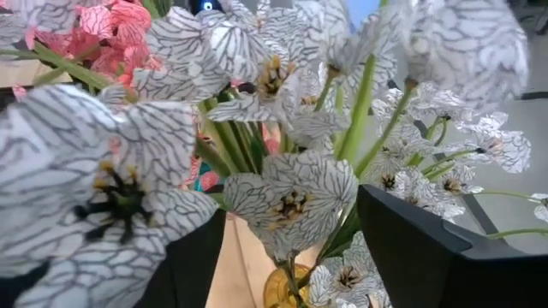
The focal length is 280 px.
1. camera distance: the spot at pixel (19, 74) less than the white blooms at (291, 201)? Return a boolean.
false
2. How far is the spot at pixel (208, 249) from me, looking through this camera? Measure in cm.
8.3 cm
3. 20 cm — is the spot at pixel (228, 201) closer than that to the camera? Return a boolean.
true
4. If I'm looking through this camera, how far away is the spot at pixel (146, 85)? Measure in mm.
111 mm
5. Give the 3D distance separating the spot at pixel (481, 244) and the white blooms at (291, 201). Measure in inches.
2.6 in
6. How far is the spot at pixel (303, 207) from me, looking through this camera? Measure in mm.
115 mm
